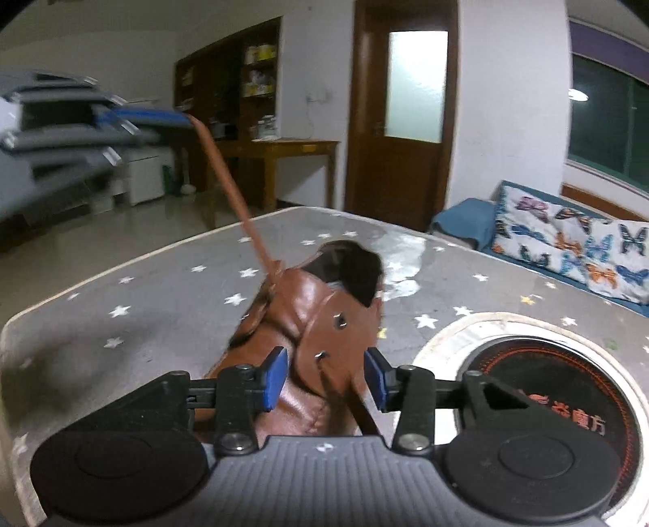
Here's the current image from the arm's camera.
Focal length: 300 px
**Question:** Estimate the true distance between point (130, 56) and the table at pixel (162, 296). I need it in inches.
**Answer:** 182.4 inches

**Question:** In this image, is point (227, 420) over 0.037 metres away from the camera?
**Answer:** yes

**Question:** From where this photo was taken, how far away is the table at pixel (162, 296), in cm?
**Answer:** 33.5 centimetres

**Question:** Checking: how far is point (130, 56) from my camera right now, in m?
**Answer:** 2.637 metres

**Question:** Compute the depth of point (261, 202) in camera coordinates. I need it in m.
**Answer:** 3.118 metres

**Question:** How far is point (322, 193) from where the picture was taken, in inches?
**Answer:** 102.3 inches

